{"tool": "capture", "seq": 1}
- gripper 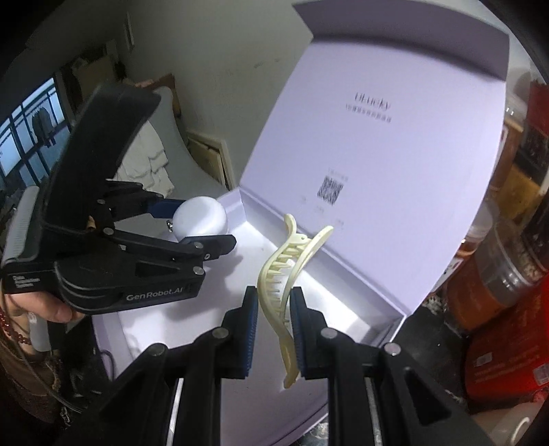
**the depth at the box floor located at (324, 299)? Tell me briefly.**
Depth: 20.1 centimeters.

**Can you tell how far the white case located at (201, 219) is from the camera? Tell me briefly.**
Around 16.6 centimeters.

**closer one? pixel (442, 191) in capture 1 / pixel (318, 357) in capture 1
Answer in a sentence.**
Pixel (318, 357) in capture 1 is nearer the lens.

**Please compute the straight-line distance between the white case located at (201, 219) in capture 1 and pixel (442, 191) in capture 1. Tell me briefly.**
Around 18.5 centimeters.

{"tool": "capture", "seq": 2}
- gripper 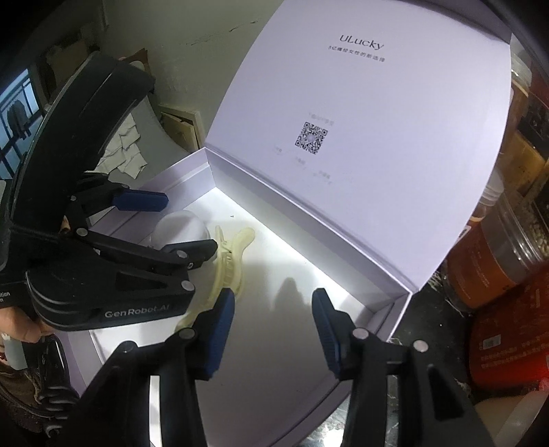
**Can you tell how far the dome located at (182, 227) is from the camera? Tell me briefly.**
16.2 centimeters, roughly.

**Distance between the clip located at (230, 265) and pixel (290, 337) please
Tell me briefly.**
About 7.8 centimeters.

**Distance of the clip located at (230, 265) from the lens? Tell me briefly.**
About 17.7 centimeters.

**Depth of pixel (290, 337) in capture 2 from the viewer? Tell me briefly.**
Maybe 14.5 centimeters.

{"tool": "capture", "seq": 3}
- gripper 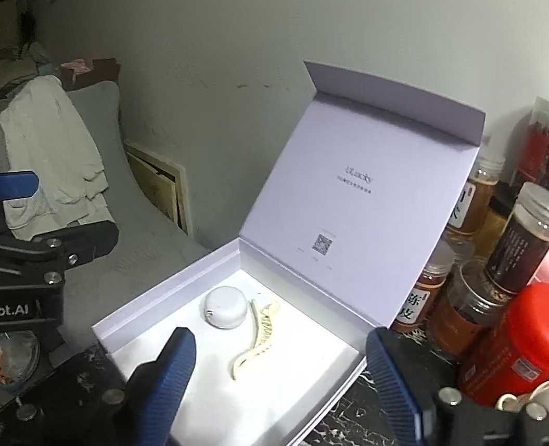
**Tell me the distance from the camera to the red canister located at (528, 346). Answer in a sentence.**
It's 20.3 centimeters away.

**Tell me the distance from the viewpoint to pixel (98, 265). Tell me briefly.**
79.9 centimeters, roughly.

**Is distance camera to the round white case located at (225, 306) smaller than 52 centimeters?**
Yes

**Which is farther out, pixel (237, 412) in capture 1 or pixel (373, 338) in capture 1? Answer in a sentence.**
It's pixel (373, 338) in capture 1.

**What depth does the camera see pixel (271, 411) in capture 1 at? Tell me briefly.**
Close to 13.6 centimeters.

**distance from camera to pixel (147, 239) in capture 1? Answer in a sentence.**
It's 11.2 centimeters away.

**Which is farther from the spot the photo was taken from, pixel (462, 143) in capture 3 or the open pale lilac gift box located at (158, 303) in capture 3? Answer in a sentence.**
The open pale lilac gift box located at (158, 303) in capture 3 is more distant.

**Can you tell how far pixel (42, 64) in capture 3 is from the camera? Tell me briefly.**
Around 154.4 centimeters.

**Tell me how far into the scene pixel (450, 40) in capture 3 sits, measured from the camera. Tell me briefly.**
About 33.9 centimeters from the camera.

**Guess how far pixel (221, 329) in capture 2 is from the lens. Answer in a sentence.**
Its depth is about 8.4 centimeters.

